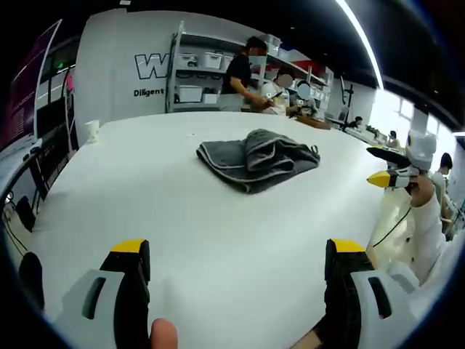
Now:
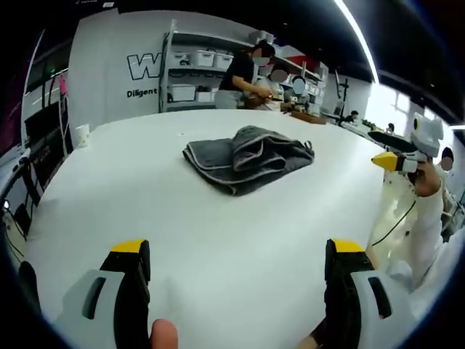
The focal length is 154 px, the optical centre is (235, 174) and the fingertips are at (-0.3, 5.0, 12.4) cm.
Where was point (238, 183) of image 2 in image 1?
[251, 181]
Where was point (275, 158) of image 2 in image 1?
[285, 160]
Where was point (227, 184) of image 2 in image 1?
[241, 182]
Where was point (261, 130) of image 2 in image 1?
[272, 133]
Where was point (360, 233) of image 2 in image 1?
[361, 234]
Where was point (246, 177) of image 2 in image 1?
[259, 176]
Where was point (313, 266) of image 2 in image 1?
[314, 267]
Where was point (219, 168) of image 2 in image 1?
[233, 167]
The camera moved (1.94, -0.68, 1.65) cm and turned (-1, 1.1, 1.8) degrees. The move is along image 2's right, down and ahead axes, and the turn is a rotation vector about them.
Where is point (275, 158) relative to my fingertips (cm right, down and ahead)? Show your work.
Same point in image 1: (285, 160)
Lens distortion: small
With the camera's turn undone = (285, 160) rotated by (1, -1.1, -1.8) degrees = (281, 156)
Shift in x = 281 − 275 = 6 px, too small to triangulate
Depth by eye ≈ 31.0 cm
Right of the camera ≈ 8.3 cm
Down from the camera ≈ -3.4 cm
Offset = (right, down, depth) − fingertips = (8.3, -3.4, 31.0) − (-0.3, 5.0, 12.4) = (8.6, -8.4, 18.6) cm
Between the fingers? no
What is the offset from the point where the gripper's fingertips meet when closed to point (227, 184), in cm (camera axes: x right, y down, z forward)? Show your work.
Same point in image 1: (241, 182)
Lens distortion: small
With the camera's turn undone = (241, 182) rotated by (1, -1.1, -1.8) degrees = (238, 179)
Shift in x = 238 − 227 = 11 px
Pixels from centre = 238 − 235 = 3 px
Depth = (focal length × move right − pixels from centre × move ahead) / shift = (154 × 1.94 − 3 × 1.65) / 11 = (298.76 − 4.95) / 11 = 293.81 / 11 = 26.7 cm
Right of the camera ≈ -1.5 cm
Down from the camera ≈ 1.6 cm
Offset = (right, down, depth) − fingertips = (-1.5, 1.6, 26.7) − (-0.3, 5.0, 12.4) = (-1.2, -3.4, 14.3) cm
Between the fingers? no
